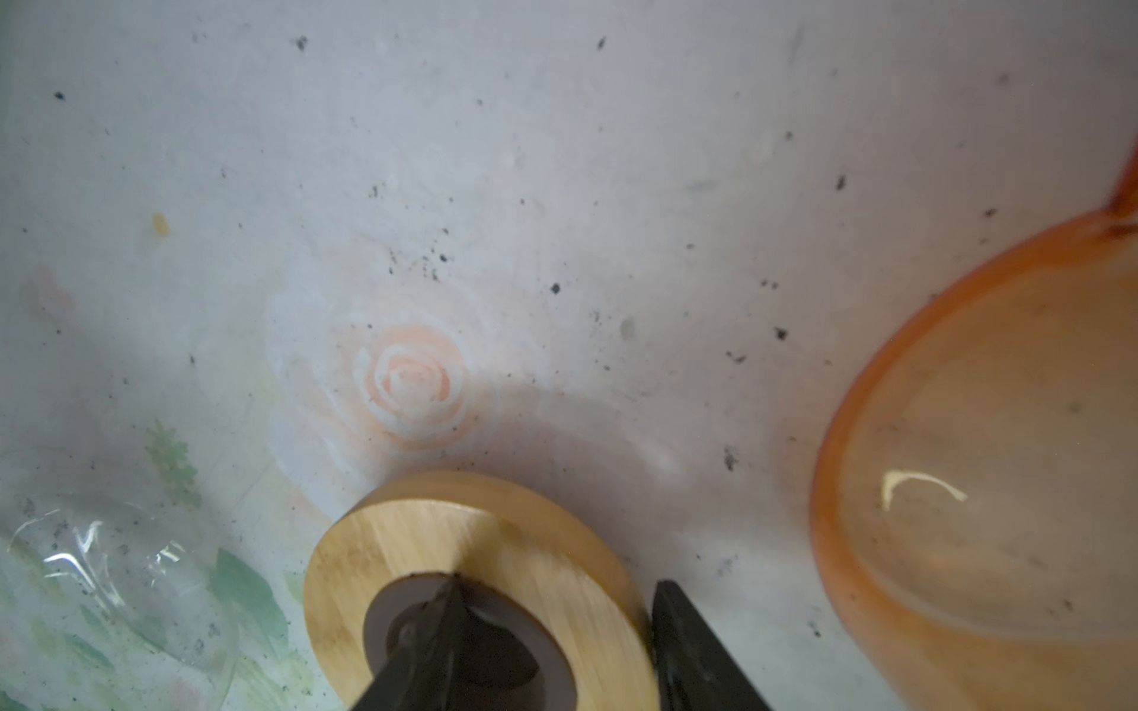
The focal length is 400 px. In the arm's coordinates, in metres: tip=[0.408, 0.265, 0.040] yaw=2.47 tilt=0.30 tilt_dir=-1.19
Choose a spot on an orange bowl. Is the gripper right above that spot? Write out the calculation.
Orange bowl: at (985, 492)
Going straight down, the gripper lands at: (553, 604)
Error right in the picture ~ 0.091 m
Error up in the picture ~ 0.028 m
Picture right, in the arm's axes = (cos(yaw), sin(yaw)) = (cos(2.47), sin(2.47)) = (-0.783, 0.622)
Picture up, in the arm's axes = (-sin(yaw), cos(yaw)) = (-0.622, -0.783)
Move = error right * picture right + error up * picture up = 0.091 * (-0.783, 0.622) + 0.028 * (-0.622, -0.783) = (-0.089, 0.035) m
New position = tip + move = (0.408, 0.265) + (-0.089, 0.035) = (0.319, 0.300) m
Length of the move = sqrt((-0.089)**2 + 0.035**2) = 0.096 m
Lined up (within 0.02 m)? 0.096 >= 0.02, so no
